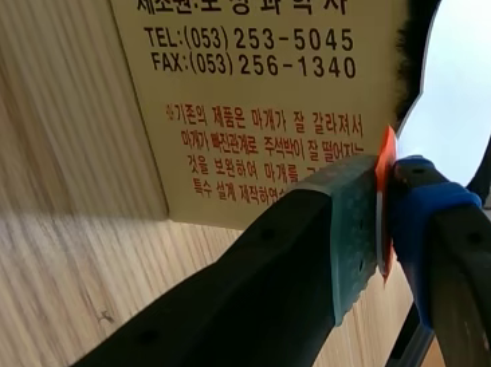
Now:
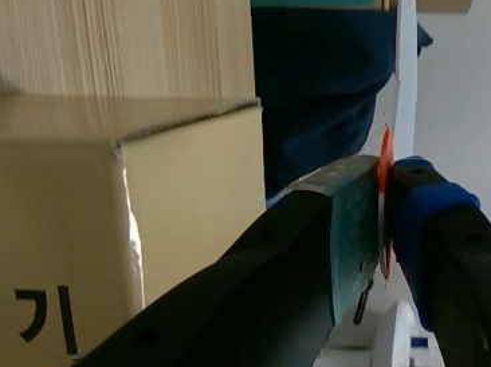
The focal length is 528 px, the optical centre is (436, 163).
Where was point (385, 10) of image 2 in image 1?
out of view
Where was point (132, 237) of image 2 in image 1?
out of view
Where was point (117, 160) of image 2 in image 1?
out of view
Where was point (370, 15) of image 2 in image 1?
out of view
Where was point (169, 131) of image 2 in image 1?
out of view
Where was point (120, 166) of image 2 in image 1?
out of view
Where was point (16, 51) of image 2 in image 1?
out of view
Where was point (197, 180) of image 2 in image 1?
out of view
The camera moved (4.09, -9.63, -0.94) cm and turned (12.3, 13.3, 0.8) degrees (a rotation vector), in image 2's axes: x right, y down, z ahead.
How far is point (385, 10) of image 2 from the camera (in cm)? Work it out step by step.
Match in image 1: out of view, so can't triangulate
Estimated depth ≈ 54.0 cm
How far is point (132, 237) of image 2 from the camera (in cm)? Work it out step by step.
Match in image 1: out of view, so can't triangulate
Estimated depth ≈ 13.8 cm
